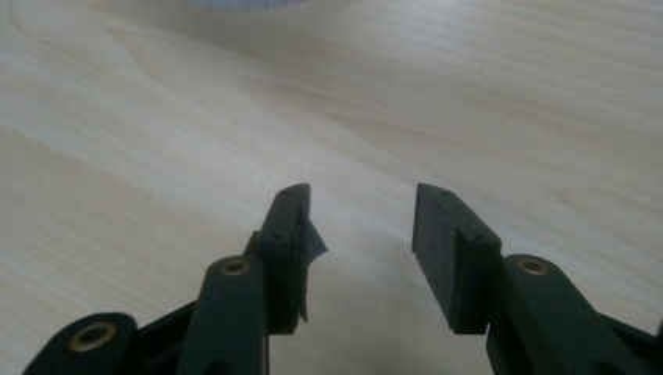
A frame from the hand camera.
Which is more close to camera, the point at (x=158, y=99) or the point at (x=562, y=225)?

the point at (x=562, y=225)

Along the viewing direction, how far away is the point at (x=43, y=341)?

around 13.3 centimeters

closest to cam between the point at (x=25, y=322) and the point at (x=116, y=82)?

the point at (x=25, y=322)

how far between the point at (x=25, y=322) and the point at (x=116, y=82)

around 11.5 centimeters

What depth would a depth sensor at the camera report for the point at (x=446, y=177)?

around 14.6 centimeters

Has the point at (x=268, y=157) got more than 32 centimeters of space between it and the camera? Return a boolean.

false

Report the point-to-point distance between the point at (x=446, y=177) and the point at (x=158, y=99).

around 14.2 centimeters

